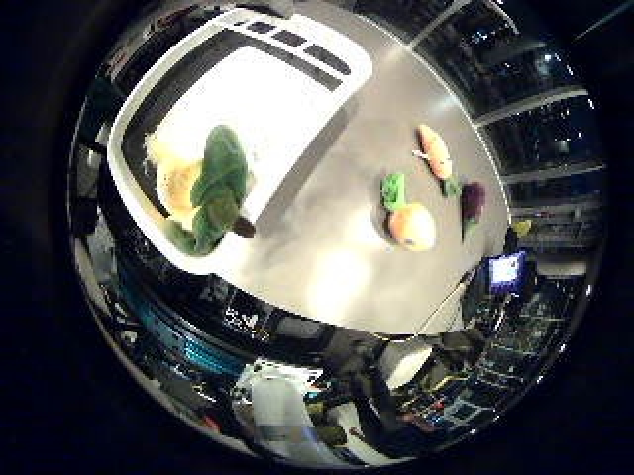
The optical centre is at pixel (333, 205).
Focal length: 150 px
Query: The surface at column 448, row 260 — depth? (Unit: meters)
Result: 0.386 m.
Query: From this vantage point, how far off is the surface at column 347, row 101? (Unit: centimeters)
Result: 29.8 cm.
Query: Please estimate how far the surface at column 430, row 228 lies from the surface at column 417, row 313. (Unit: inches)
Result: 11.9 in.
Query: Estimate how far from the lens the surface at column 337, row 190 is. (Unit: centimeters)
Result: 27.7 cm.
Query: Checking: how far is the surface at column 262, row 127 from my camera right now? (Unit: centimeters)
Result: 17.0 cm.
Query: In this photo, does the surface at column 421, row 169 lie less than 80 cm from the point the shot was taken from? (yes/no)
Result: Yes.
